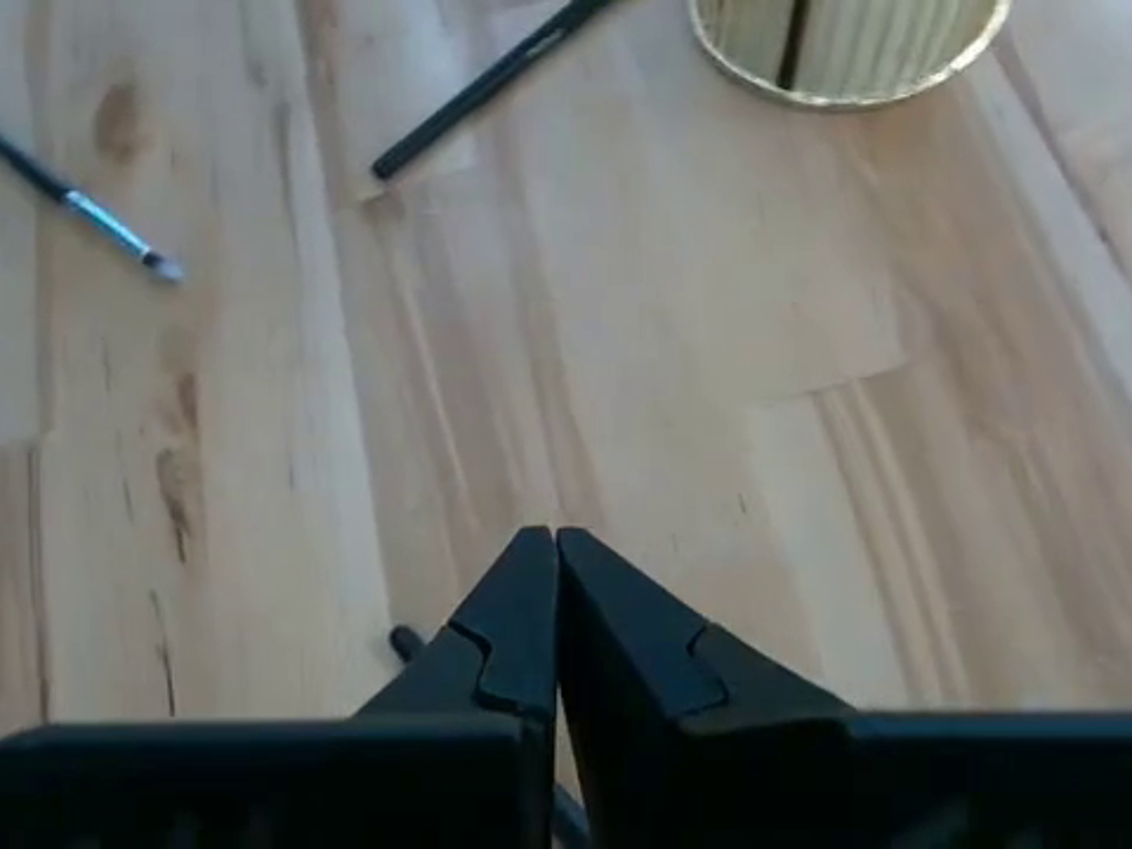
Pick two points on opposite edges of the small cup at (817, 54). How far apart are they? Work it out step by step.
True span ≈ 6.6 cm
Edges: (708, 54), (982, 54)
Apparent span = 982 − 708 = 274 px
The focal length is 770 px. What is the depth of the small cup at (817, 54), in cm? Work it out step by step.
Distance = focal length × true span / apparent span = 770 × 6.6 / 274 = 18.5 cm
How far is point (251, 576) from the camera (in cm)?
18.4
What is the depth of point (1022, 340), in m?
0.166
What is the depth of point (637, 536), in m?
0.169
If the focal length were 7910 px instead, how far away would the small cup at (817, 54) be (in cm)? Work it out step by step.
Distance = focal length × true span / apparent span = 7910 × 6.6 / 274 = 190.5 cm
